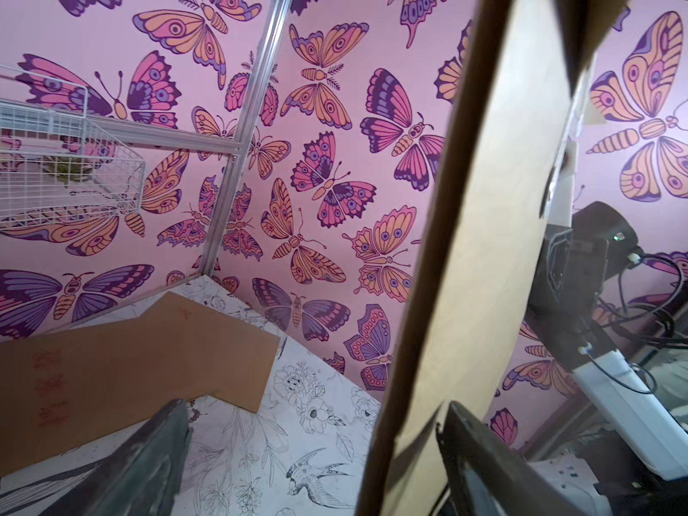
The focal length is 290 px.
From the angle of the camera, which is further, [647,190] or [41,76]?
[647,190]

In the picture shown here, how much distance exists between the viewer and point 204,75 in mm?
612

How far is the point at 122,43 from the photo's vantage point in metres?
0.45

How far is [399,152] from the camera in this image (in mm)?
698

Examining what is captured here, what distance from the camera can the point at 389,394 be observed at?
0.247 ft

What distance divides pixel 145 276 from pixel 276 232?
0.36 meters

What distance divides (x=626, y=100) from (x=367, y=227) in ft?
1.71

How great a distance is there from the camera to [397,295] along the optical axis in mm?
770

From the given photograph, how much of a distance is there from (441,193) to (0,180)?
617 millimetres

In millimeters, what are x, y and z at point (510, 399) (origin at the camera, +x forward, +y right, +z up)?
(745, 395, -318)

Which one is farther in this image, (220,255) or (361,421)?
(220,255)

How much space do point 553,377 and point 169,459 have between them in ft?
2.74

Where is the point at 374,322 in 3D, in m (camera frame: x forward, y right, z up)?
(0.805, 0.078, -0.164)

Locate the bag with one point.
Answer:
[476, 268]

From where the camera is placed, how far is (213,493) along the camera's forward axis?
0.46 metres

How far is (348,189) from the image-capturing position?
2.465 ft

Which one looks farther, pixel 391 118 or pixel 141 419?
pixel 391 118

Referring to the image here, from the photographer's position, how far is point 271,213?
83.3 cm
